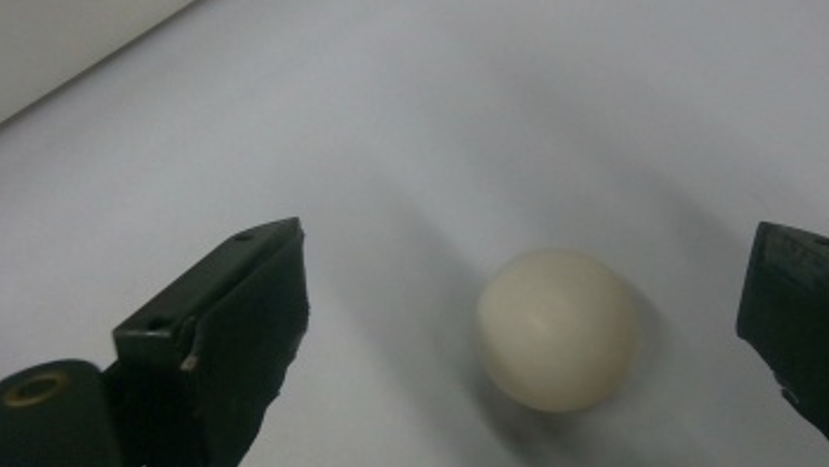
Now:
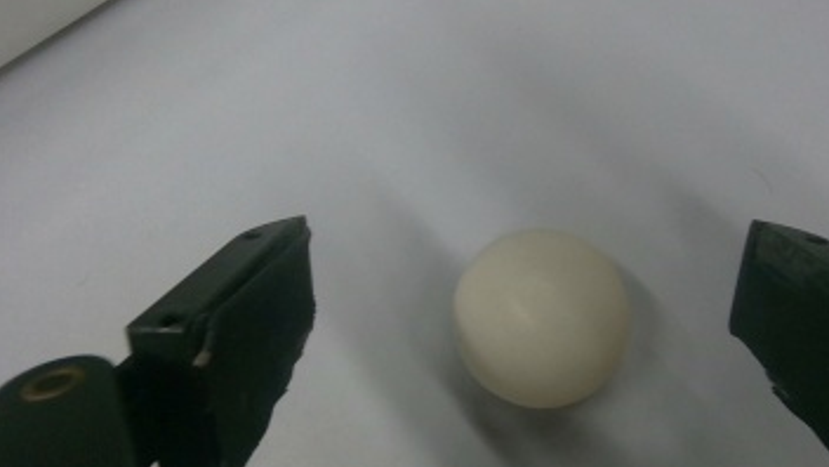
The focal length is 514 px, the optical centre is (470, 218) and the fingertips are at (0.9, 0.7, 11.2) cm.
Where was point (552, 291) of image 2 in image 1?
[566, 304]
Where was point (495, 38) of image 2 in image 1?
[506, 62]
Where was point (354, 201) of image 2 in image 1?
[377, 218]
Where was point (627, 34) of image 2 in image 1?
[631, 57]
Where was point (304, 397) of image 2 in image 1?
[330, 402]
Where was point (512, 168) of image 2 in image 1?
[526, 189]
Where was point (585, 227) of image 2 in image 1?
[594, 245]
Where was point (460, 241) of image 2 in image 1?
[480, 258]
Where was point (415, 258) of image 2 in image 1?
[437, 273]
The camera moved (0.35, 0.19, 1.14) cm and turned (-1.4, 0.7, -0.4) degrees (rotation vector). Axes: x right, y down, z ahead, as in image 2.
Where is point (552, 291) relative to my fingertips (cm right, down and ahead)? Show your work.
In image 1: (566, 304)
Lens distortion: small
Without the rotation = (566, 304) rotated by (1.4, -0.7, 0.4) degrees = (559, 292)
Disparity in x = 559 - 552 = 7 px, too small to triangulate
Depth ~ 10.1 cm
Right of the camera = (x - centre x) * depth / focal length = (552 - 470) * 10.1 / 514 = 1.6 cm
Down from the camera = (y - centre y) * depth / focal length = (291 - 218) * 10.1 / 514 = 1.4 cm
From the fingertips = (right, down, depth) - fingertips = (1.6, 1.4, 10.1) - (0.9, 0.7, 11.2) = (0.7, 0.7, -1.1) cm
Between the fingers? yes
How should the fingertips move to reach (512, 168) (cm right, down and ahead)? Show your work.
In image 1: (526, 189)
Lens distortion: small
Without the rotation = (526, 189) rotated by (1.4, -0.7, 0.4) degrees = (520, 177)
Disparity in y = 177 - 168 = 9 px, too small to triangulate
Depth ~ 15.5 cm
Right of the camera = (x - centre x) * depth / focal length = (512 - 470) * 15.5 / 514 = 1.3 cm
Down from the camera = (y - centre y) * depth / focal length = (168 - 218) * 15.5 / 514 = -1.5 cm
From the fingertips = (right, down, depth) - fingertips = (1.3, -1.5, 15.5) - (0.9, 0.7, 11.2) = (0.4, -2.2, 4.3) cm
Between the fingers? no
